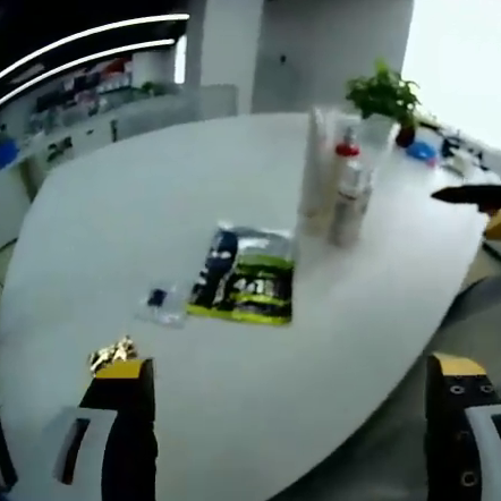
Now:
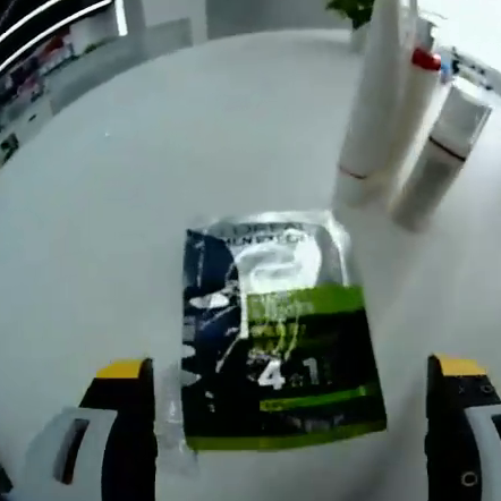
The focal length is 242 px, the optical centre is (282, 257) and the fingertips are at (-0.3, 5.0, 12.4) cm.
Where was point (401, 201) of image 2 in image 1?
[330, 228]
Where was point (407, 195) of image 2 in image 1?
[332, 225]
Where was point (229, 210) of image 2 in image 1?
[243, 222]
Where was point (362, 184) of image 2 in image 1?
[309, 218]
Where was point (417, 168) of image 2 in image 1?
[334, 208]
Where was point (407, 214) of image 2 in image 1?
[334, 237]
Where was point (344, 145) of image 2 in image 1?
[301, 197]
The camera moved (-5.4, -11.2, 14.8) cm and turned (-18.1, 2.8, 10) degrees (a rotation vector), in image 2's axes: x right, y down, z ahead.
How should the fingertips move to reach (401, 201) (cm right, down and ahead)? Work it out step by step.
In image 1: (330, 228)
Lens distortion: too large to triangulate
Estimated depth ≈ 16.4 cm
Right of the camera ≈ 9.0 cm
Down from the camera ≈ -4.3 cm
Offset = (right, down, depth) − fingertips = (9.0, -4.3, 16.4) − (-0.3, 5.0, 12.4) = (9.3, -9.3, 4.0) cm
Would closing now pinch that exact spot? no
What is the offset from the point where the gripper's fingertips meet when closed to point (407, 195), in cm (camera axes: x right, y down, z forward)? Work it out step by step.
In image 1: (332, 225)
Lens distortion: too large to triangulate
Estimated depth ≈ 15.5 cm
Right of the camera ≈ 9.1 cm
Down from the camera ≈ -4.5 cm
Offset = (right, down, depth) − fingertips = (9.1, -4.5, 15.5) − (-0.3, 5.0, 12.4) = (9.4, -9.5, 3.1) cm
Would closing now pinch that exact spot? no
